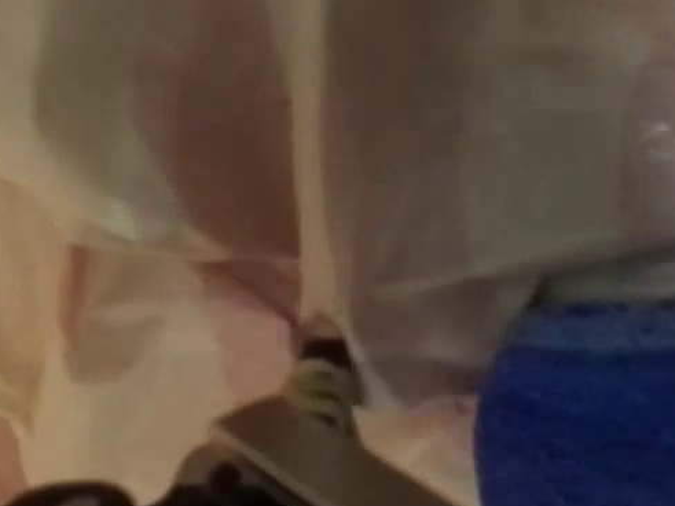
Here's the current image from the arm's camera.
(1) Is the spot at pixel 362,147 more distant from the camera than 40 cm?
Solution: no
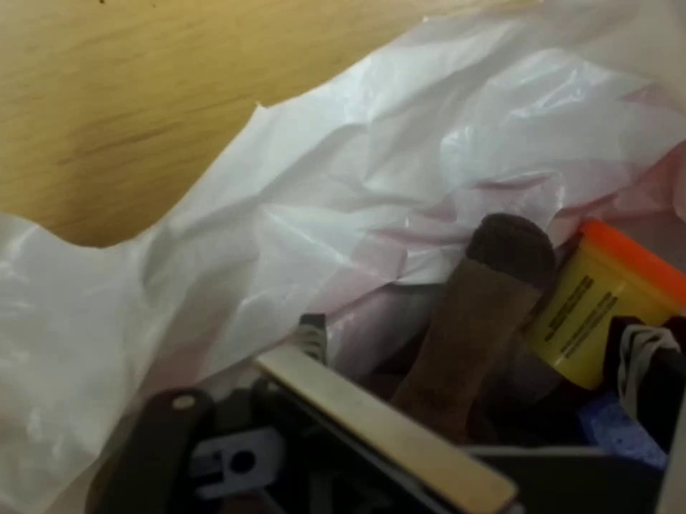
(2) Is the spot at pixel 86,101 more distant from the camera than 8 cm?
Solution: yes
